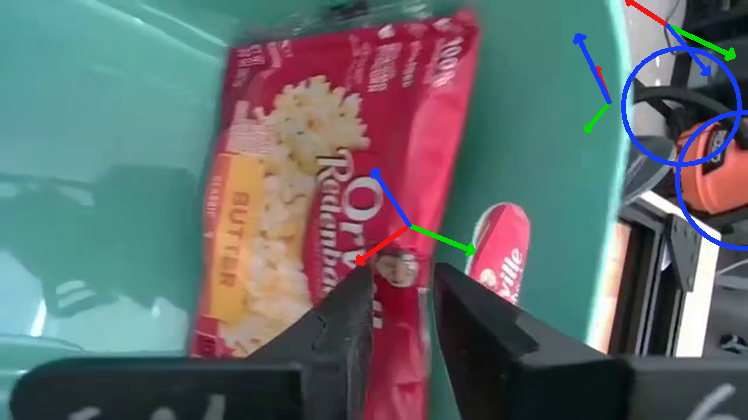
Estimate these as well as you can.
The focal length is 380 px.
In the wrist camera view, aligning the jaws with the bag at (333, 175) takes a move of 23 millimeters left and 23 millimeters up.
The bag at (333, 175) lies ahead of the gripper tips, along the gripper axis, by 24 millimeters.
